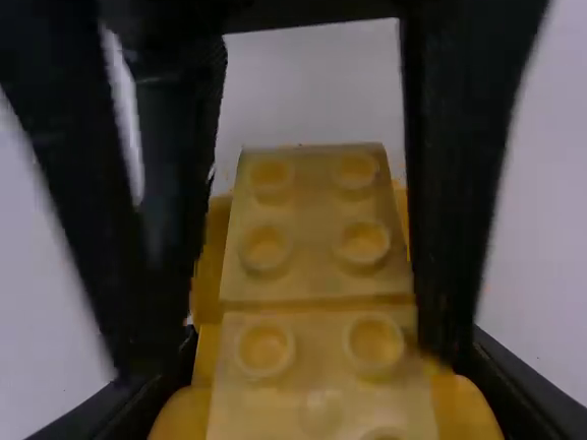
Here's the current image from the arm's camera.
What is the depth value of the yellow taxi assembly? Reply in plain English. About 0.068 meters.
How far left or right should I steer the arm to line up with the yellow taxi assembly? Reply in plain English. 0.002 meters to the left to line up with the yellow taxi assembly.
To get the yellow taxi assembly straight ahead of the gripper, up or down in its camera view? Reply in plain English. It has to go up to point at the yellow taxi assembly.
